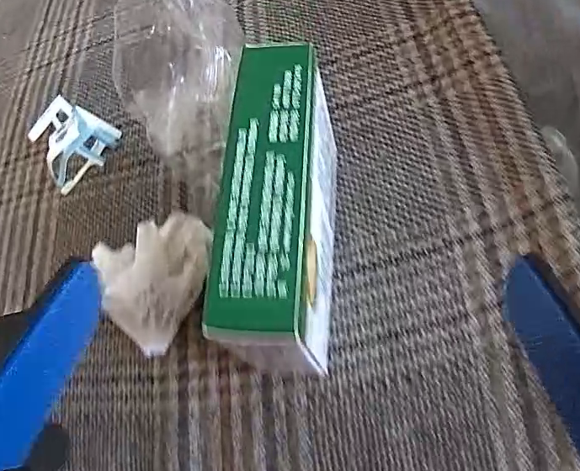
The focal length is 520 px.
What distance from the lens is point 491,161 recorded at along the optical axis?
0.191 metres

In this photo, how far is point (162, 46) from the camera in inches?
7.83

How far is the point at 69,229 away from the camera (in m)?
0.241

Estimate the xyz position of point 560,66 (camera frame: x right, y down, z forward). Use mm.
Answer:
(186, -108, 307)

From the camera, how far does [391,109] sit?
0.709 ft

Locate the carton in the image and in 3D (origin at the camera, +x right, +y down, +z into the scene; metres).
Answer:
[274,206], at (-0.004, -0.008, 0.136)

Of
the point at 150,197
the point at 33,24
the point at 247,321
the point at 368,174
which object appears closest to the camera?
the point at 247,321

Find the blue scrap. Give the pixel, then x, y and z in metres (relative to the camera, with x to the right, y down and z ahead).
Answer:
(71, 140), at (-0.093, -0.037, 0.205)

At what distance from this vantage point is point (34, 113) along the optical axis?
0.950 ft

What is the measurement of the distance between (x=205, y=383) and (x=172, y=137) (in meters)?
0.103

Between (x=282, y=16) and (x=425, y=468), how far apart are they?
0.227 metres

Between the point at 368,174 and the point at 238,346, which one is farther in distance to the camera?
the point at 368,174

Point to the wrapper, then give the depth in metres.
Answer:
(174, 47), 0.196 metres

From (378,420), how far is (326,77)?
0.152 meters

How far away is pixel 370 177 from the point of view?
0.674 ft

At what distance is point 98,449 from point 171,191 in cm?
12.0

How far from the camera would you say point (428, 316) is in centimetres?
17.7

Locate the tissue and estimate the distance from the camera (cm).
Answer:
(156, 283), 17.9 cm

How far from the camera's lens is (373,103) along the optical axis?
0.722 ft

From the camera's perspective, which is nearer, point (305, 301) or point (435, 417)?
point (305, 301)

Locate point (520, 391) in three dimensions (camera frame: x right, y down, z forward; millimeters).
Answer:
(75, 55, 156)
